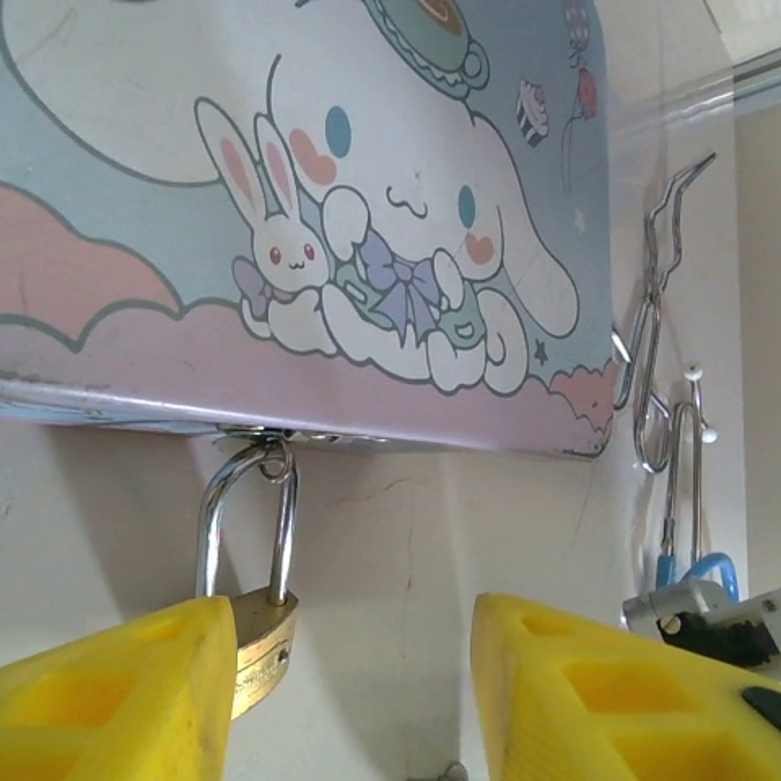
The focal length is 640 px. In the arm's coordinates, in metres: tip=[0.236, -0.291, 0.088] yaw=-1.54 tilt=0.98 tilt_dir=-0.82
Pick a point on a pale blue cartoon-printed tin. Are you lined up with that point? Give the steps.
Pale blue cartoon-printed tin: pixel (228, 196)
Going straight down, the gripper lands at: (108, 577)
Offset right in the picture ≈ -0.024 m (measured parallel to the ground, though from here the point appears right of the landing spot)
Offset up in the picture ≈ 0.058 m
Picture right, in the arm's axes = (cos(yaw), sin(yaw)) = (cos(-1.54), sin(-1.54)) = (0.031, -1.000)
Picture up, in the arm's axes = (-sin(yaw), cos(yaw)) = (1.000, 0.031)
Move = offset right × picture right + offset up × picture up = -0.024 × (0.031, -1.000) + 0.058 × (1.000, 0.031) = (0.057, 0.026) m
Goal = tip + move = (0.236, -0.291) + (0.057, 0.026) = (0.293, -0.265) m
Distance to move = √(0.057² + 0.026²) = 0.063 m
Lined up (within 0.02 m)? 0.063 ≥ 0.02, so no
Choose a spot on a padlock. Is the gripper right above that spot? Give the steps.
Padlock: pixel (253, 632)
Going straight down, the gripper lands at: (108, 577)
Offset right in the picture ≈ 0.024 m
Offset up in the picture ≈ -0.013 m
Picture right, in the arm's axes = (cos(yaw), sin(yaw)) = (cos(-1.54), sin(-1.54)) = (0.031, -1.000)
Picture up, in the arm's axes = (-sin(yaw), cos(yaw)) = (1.000, 0.031)
Move = offset right × picture right + offset up × picture up = 0.024 × (0.031, -1.000) + (-0.013) × (1.000, 0.031) = (-0.012, -0.024) m
Goal = tip + move = (0.236, -0.291) + (-0.012, -0.024) = (0.224, -0.315) m
Distance to move = √((-0.012)² + (-0.024)²) = 0.027 m
Lined up (within 0.02 m)? 0.027 ≥ 0.02, so no
